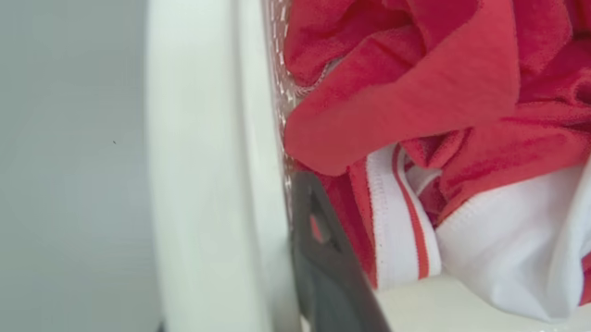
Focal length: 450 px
Say how far pixel (31, 127) is from pixel (36, 260). (Unit: centimetres) Answer in JSON.
Answer: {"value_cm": 10.2}
depth of pixel (31, 127)
(Unit: centimetres) Answer in JSON.
Answer: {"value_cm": 33.0}
Guess how far pixel (96, 329) is from the lens. (Unit: centimetres) Answer in JSON.
Answer: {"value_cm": 32.9}
